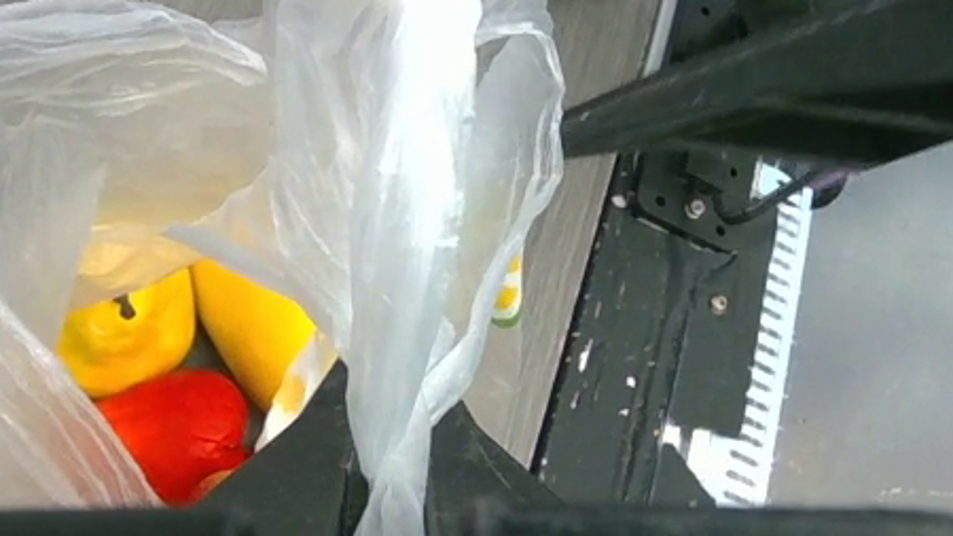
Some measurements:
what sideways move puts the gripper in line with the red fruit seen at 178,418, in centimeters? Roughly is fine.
8 centimeters left
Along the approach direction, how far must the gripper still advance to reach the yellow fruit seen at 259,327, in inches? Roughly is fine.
approx. 5 inches
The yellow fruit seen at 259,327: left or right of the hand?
left
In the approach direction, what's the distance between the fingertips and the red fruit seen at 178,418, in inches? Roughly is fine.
approx. 4 inches
